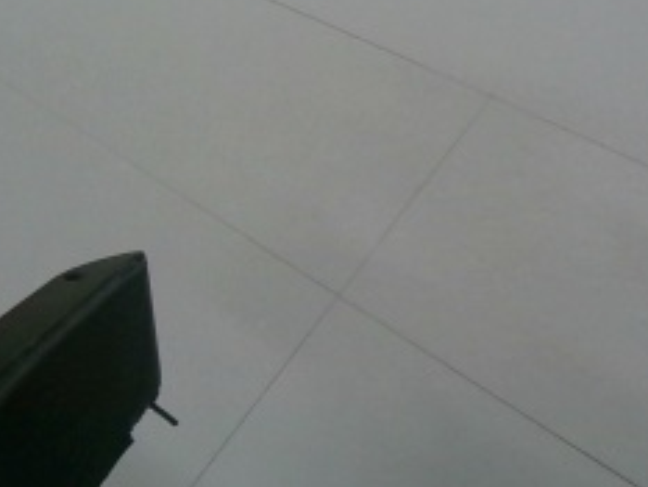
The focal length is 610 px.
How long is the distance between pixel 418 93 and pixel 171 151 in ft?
0.314

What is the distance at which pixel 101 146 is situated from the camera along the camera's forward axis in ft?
0.800

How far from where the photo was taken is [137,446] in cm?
18.6

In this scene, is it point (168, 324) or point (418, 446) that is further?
point (168, 324)

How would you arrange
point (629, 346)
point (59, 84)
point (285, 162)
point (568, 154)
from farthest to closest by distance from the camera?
point (59, 84) > point (285, 162) > point (568, 154) > point (629, 346)

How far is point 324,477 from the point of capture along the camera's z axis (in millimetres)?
170

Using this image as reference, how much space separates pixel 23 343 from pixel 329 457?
11.9cm

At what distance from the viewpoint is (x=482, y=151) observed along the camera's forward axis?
20.7 cm

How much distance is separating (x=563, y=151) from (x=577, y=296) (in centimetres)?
5.3

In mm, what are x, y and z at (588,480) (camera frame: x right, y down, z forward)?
(71, 63, 154)

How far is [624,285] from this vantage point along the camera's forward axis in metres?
0.175

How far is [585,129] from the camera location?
0.664ft

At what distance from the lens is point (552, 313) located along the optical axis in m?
0.176

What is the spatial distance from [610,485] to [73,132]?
22.7cm

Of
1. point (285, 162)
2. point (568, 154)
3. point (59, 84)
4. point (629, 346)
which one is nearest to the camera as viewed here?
point (629, 346)

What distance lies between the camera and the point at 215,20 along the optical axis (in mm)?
263

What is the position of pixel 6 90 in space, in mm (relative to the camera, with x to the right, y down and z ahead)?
(-132, -64, 269)

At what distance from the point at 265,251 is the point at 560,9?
14.8 centimetres

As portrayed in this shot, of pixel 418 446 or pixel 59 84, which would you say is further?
pixel 59 84

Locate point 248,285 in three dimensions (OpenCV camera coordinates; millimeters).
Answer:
(-24, 14, 203)

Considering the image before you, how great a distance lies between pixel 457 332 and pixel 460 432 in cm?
3.0

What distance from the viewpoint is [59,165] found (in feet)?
0.800
